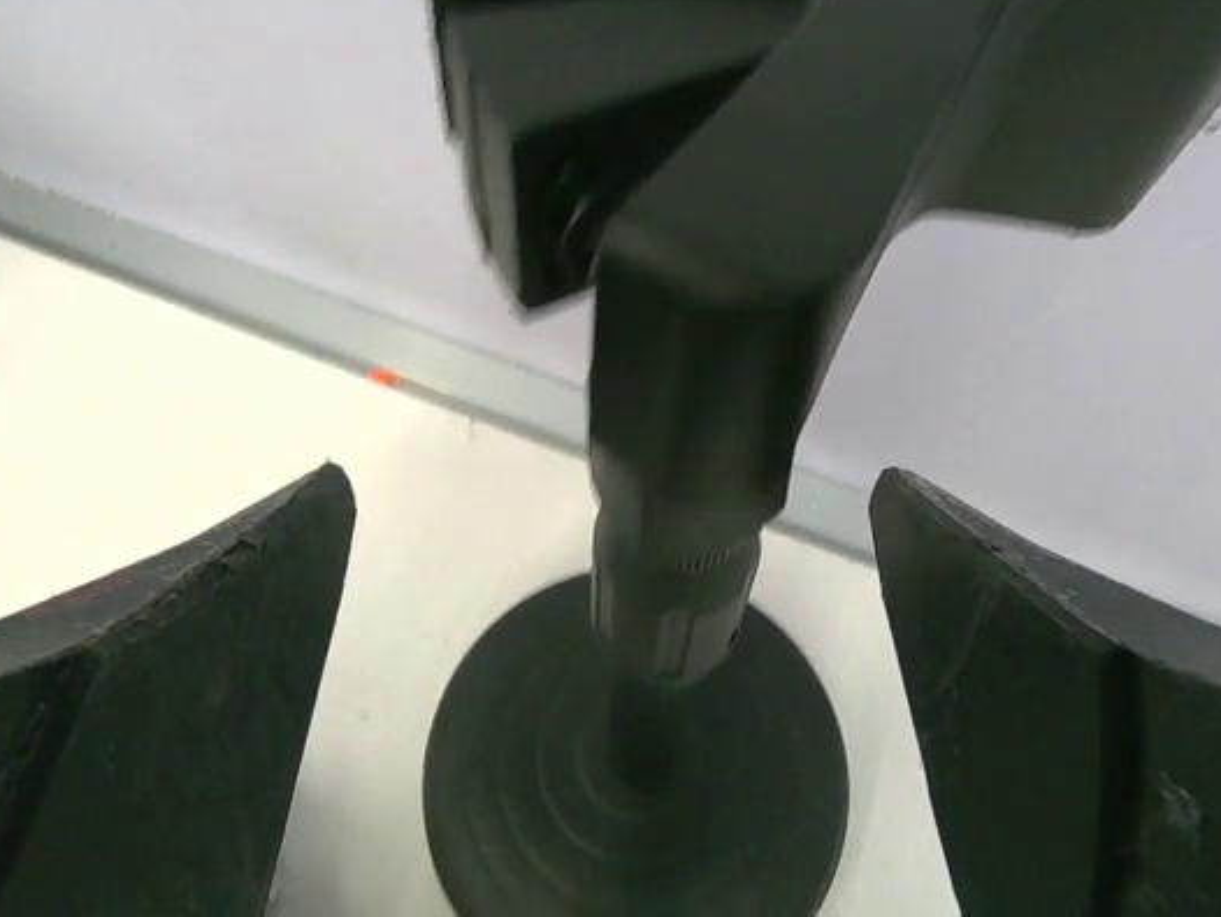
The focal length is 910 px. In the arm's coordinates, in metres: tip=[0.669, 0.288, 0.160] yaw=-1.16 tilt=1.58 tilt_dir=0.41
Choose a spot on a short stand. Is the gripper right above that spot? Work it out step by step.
Short stand: pixel (583, 790)
Where the gripper would land: (602, 716)
Offset right in the image ≈ -0.004 m
Offset up in the image ≈ -0.017 m
Image right, in the arm's axes = (cos(yaw), sin(yaw)) = (cos(-1.16), sin(-1.16)) = (0.399, -0.917)
Image up, in the arm's axes = (-sin(yaw), cos(yaw)) = (0.917, 0.399)
Move = offset right × image right + offset up × image up = -0.004 × (0.399, -0.917) + (-0.017) × (0.917, 0.399) = (-0.017, -0.003) m
New position = tip + move = (0.669, 0.288) + (-0.017, -0.003) = (0.652, 0.285) m
Length of the move = √((-0.017)² + (-0.003)²) = 0.017 m
Lined up (within 0.02 m)? 0.017 < 0.02, so yes
